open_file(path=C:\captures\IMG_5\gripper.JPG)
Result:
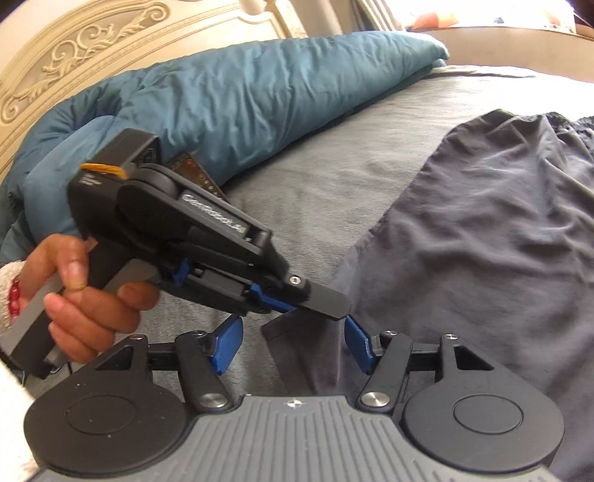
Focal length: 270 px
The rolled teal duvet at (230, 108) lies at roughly 43 cm from the camera.
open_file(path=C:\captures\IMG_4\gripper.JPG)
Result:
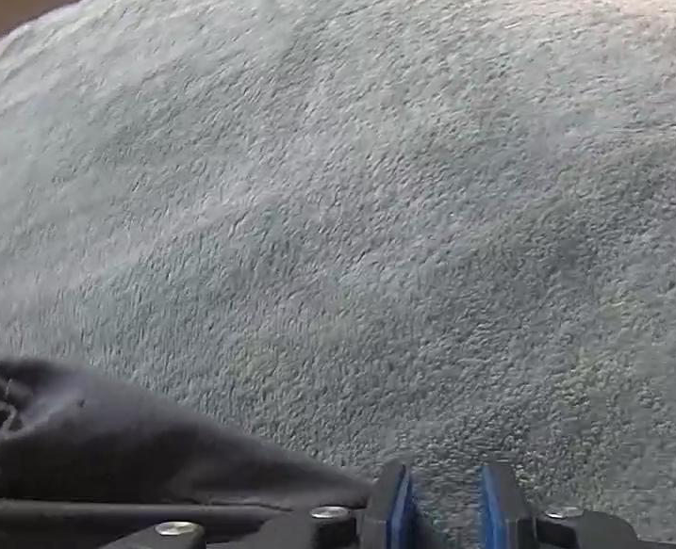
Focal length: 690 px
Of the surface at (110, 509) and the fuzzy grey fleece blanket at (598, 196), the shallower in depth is the surface at (110, 509).
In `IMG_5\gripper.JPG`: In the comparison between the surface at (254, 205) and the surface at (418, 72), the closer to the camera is the surface at (254, 205).
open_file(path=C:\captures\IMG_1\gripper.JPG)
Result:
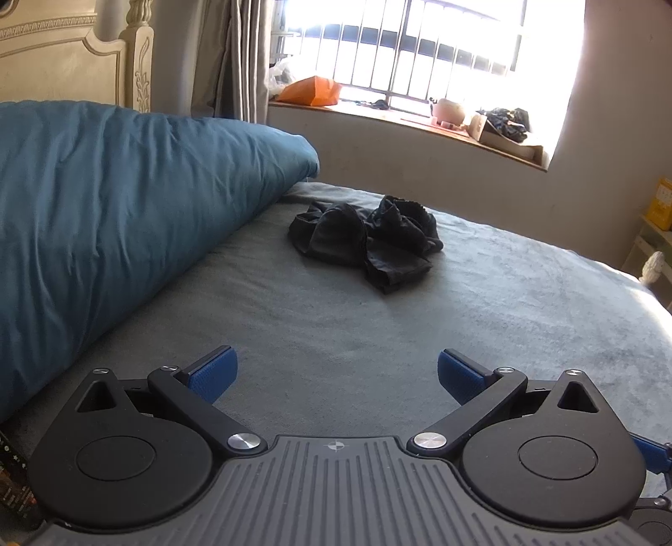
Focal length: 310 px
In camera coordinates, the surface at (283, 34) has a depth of 152 cm.
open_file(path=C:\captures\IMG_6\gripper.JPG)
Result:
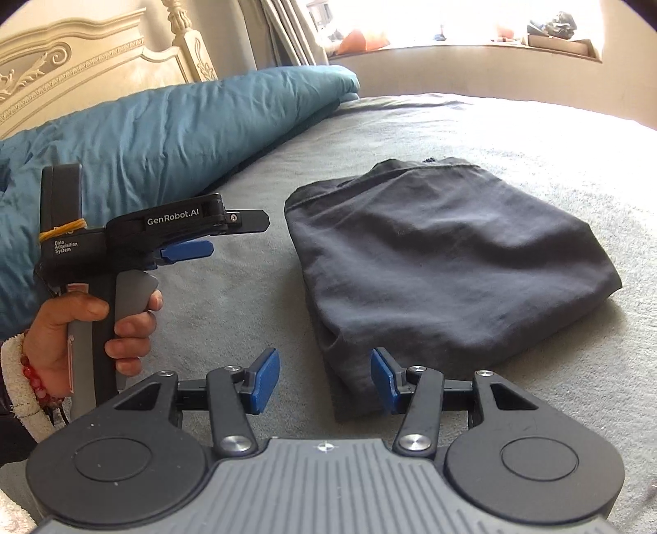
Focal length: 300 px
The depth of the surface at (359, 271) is 24 cm.
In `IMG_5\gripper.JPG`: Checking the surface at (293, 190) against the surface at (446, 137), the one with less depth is the surface at (446, 137).
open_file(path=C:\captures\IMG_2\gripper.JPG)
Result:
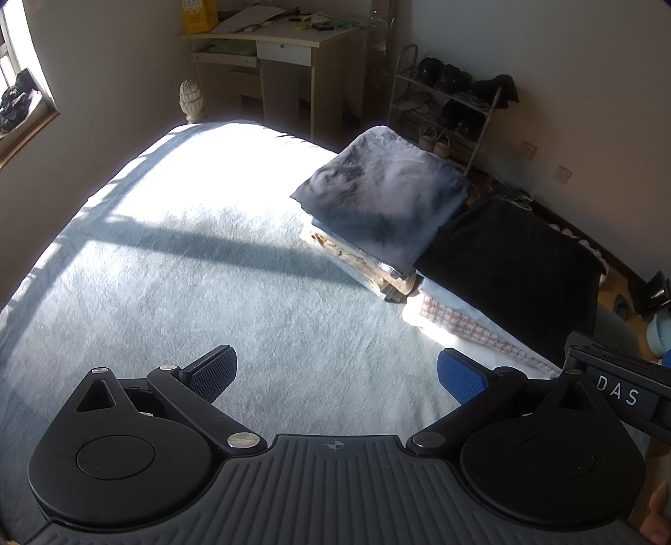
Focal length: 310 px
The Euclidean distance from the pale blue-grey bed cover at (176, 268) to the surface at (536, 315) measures 64 cm.
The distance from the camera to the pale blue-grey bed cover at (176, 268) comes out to 59 cm.
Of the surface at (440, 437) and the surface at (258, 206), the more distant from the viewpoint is the surface at (258, 206).
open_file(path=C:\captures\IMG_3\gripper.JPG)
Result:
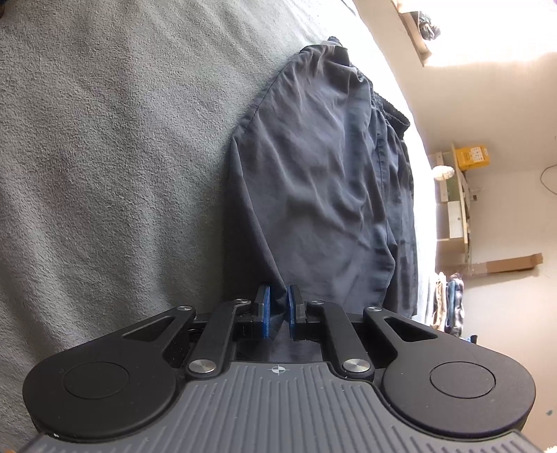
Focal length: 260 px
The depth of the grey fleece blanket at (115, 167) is 11 cm.
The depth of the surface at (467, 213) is 152 cm.
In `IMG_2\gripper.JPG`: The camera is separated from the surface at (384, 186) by 53 cm.
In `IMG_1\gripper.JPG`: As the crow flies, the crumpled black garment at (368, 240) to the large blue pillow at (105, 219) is 42 cm.
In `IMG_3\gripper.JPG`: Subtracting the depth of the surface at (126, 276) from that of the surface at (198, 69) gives 5 cm.
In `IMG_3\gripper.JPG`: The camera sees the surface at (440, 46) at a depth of 117 cm.
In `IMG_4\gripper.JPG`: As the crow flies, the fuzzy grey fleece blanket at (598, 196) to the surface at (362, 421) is 10 cm.
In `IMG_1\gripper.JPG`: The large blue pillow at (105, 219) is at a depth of 29 cm.
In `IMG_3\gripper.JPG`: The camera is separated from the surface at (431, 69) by 118 cm.
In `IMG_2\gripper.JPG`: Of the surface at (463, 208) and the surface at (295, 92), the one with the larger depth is the surface at (295, 92).
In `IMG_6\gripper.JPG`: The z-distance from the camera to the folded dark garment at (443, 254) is 24 cm.
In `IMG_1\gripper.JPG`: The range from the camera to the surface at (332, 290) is 48 cm.
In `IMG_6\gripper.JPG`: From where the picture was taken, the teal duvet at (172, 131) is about 47 cm away.
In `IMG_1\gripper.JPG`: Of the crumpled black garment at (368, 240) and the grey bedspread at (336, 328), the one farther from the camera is the crumpled black garment.
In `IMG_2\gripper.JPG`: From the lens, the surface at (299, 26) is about 97 cm away.
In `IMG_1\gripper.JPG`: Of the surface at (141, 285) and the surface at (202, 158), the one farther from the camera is the surface at (202, 158).
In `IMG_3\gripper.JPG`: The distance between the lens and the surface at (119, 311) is 11 cm.
